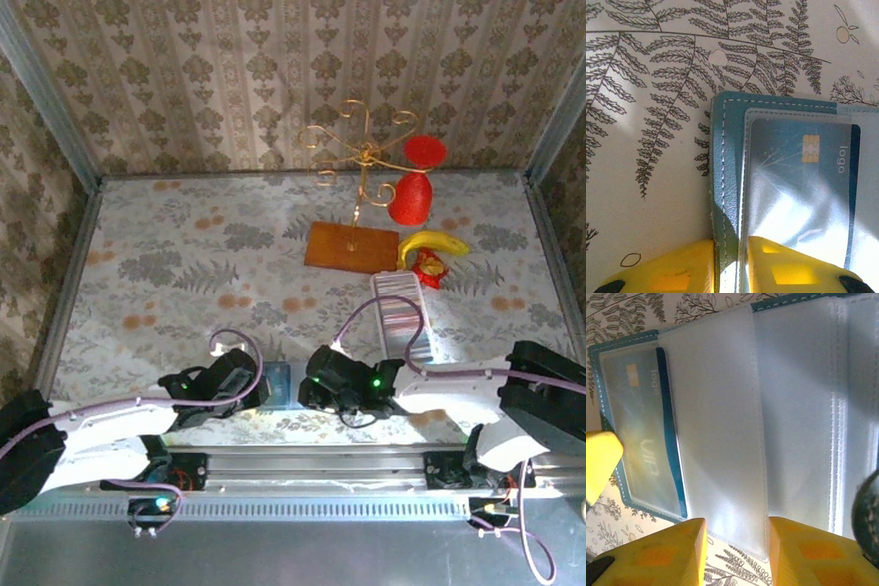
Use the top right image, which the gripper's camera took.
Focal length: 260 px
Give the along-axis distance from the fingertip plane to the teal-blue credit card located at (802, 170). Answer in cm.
1.9 cm
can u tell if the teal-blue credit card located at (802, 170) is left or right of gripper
right
